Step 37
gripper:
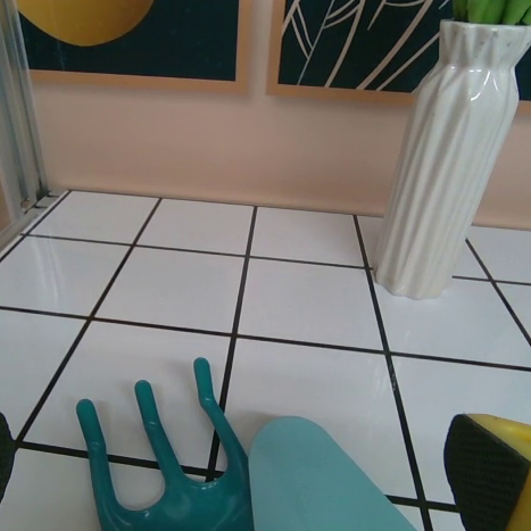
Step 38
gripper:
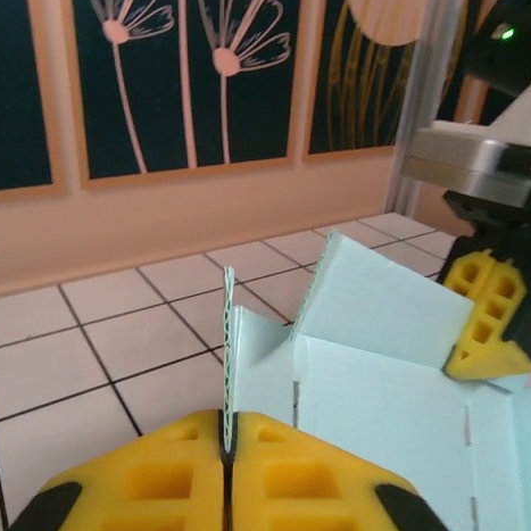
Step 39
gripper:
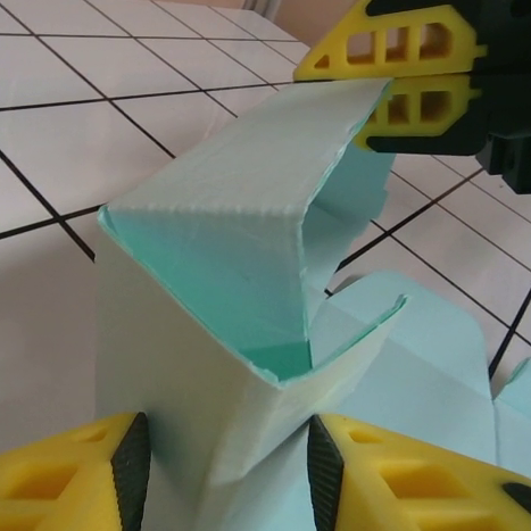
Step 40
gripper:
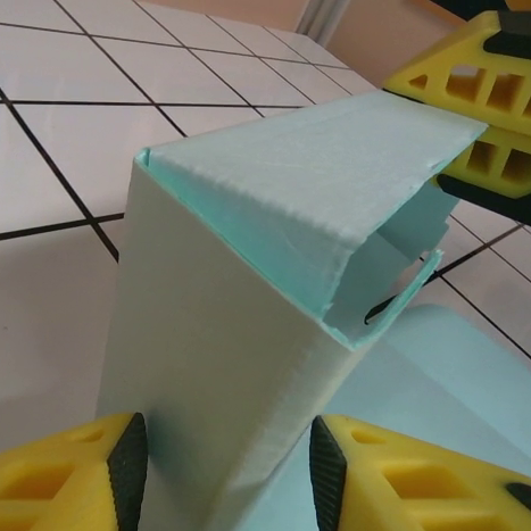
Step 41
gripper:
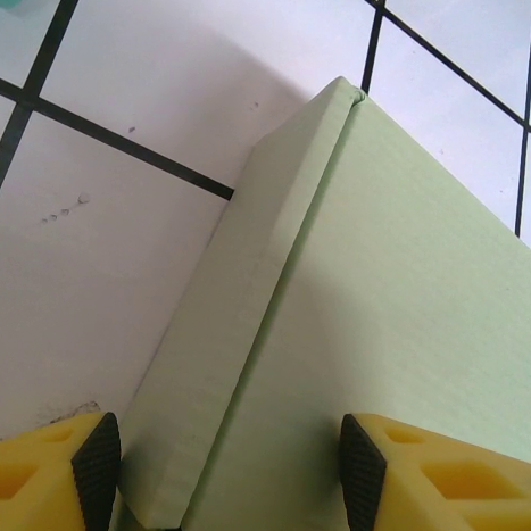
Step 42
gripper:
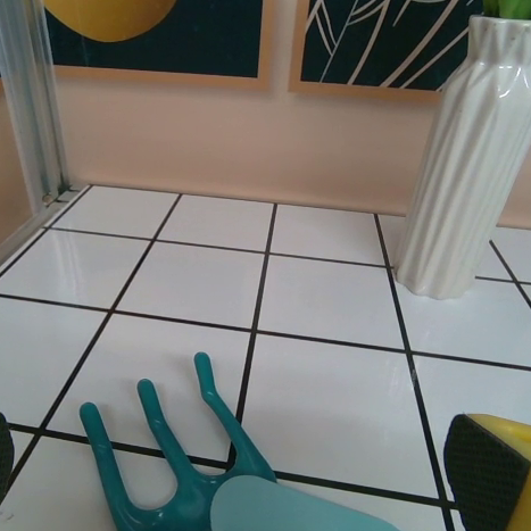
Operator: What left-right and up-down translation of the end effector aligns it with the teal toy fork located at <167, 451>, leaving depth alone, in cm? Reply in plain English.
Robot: For a straight-on approach to the teal toy fork located at <167, 451>, shift the end effector 2.8 cm left and 10.4 cm down.
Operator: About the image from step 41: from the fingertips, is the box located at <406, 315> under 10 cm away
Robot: Yes.
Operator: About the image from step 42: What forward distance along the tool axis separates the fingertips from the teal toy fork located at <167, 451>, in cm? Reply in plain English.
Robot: The along-axis distance from the fingertips to the teal toy fork located at <167, 451> works out to 8.8 cm.
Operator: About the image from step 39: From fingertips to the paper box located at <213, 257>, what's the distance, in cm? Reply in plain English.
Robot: The distance from the fingertips to the paper box located at <213, 257> is 4.1 cm.
